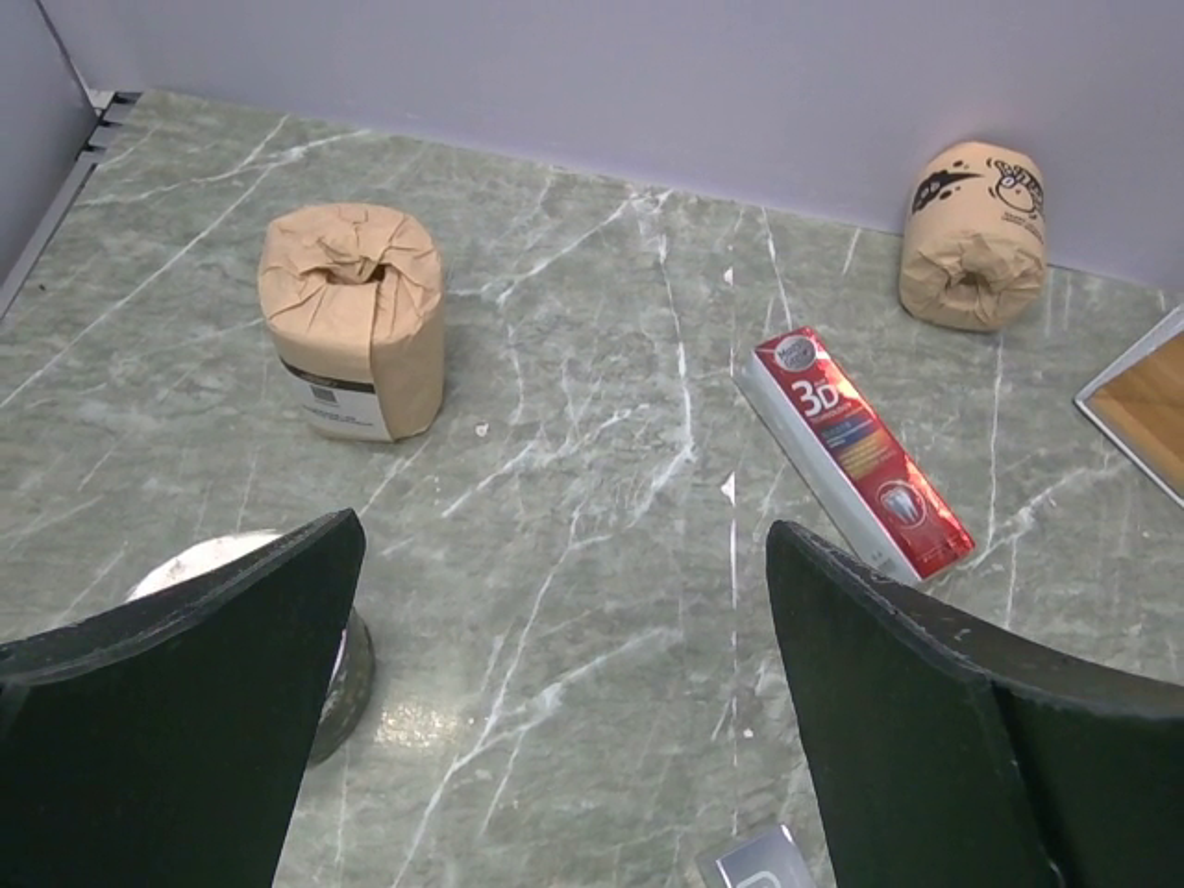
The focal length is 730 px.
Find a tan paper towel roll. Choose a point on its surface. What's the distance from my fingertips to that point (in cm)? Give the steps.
Where the fingertips would meet: at (560, 534), depth ≈ 14.9 cm
Tan paper towel roll: at (972, 259), depth ≈ 54.3 cm
Forward = object depth - fingertip depth = 54.3 - 14.9 = 39.4 cm
Right of the fingertips ≈ 29.5 cm
Down from the fingertips ≈ -16.0 cm
Distance = √(forward² + right² + down²) = √(39.4² + 29.5² + (-16.0)²) = 51.8 cm
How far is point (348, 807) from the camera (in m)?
0.380
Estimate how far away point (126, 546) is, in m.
0.422
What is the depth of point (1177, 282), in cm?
69.5
